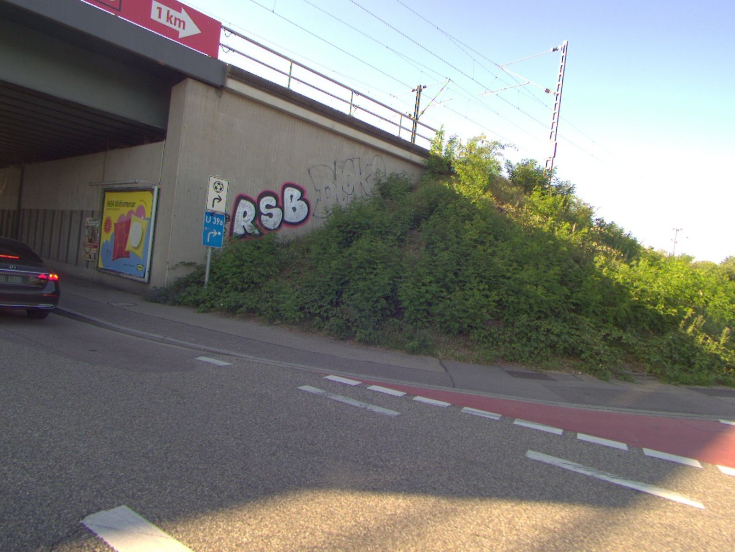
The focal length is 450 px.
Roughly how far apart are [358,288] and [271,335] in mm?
2342

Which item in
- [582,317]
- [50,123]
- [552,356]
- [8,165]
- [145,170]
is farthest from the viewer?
[8,165]

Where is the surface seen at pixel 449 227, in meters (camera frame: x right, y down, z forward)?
(2.23, -1.27, 12.36)

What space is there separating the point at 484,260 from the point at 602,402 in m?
4.70

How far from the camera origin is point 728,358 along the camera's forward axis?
34.5 ft

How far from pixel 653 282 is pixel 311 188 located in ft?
35.0

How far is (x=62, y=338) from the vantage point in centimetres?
761

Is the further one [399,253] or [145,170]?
[145,170]

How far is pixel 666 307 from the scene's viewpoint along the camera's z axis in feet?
37.7

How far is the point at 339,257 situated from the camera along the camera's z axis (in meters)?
11.2

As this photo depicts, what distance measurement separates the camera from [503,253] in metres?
11.0

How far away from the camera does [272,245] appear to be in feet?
48.8

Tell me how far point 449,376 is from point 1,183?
2769cm

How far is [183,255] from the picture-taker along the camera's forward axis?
13.2 m

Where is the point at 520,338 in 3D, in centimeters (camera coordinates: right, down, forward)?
(346, 137, 1016)

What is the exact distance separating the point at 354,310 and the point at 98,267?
1066cm

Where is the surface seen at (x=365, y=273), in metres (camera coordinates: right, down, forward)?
(-0.04, -0.05, 10.94)

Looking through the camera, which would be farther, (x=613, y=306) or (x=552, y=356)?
(x=613, y=306)

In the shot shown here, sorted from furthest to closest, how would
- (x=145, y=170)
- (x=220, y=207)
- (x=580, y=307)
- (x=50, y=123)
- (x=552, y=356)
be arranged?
1. (x=50, y=123)
2. (x=145, y=170)
3. (x=220, y=207)
4. (x=580, y=307)
5. (x=552, y=356)

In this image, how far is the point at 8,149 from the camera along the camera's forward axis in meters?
21.0

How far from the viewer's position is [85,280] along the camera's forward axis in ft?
54.6

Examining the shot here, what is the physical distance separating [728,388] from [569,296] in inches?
150

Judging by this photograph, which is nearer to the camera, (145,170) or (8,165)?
(145,170)
